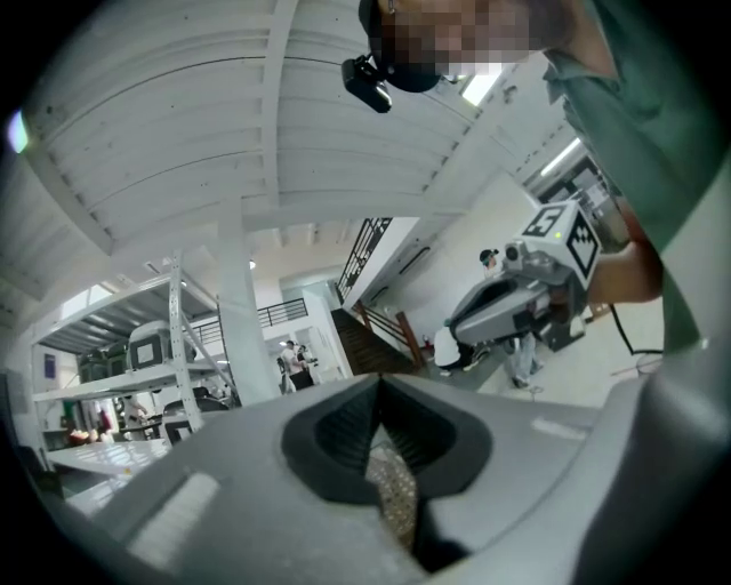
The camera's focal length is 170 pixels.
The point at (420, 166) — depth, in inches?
~70.0 in.
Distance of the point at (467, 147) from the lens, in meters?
~1.618 m.
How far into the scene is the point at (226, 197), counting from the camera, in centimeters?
~124.2 cm.
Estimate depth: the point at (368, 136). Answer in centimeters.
~128.5 cm.
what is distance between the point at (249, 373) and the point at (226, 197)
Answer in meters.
~1.584 m.
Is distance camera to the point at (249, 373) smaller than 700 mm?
No.
